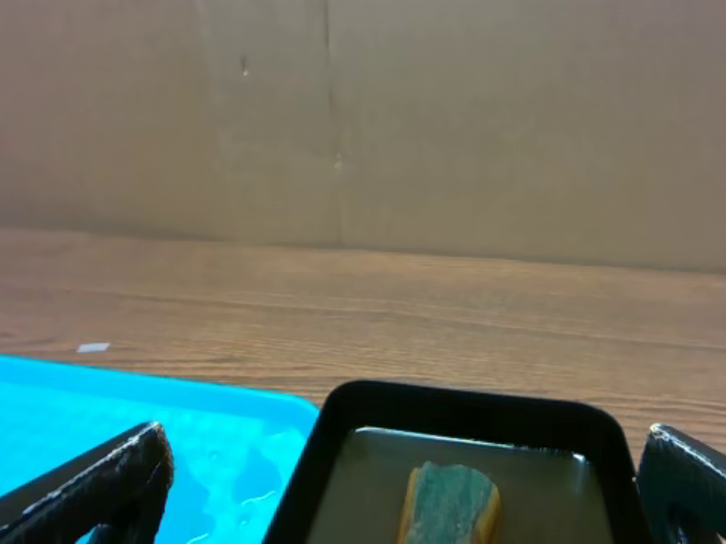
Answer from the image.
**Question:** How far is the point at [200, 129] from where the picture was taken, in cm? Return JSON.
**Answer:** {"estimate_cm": 62.7}

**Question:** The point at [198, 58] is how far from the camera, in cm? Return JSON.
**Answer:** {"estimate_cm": 58.4}

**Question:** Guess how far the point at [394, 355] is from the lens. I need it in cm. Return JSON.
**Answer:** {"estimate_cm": 43.8}

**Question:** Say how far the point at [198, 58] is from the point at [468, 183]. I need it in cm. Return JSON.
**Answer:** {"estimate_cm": 34.7}

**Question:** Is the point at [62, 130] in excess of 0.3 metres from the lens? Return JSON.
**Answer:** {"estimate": true}

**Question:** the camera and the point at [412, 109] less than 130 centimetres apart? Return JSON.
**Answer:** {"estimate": true}

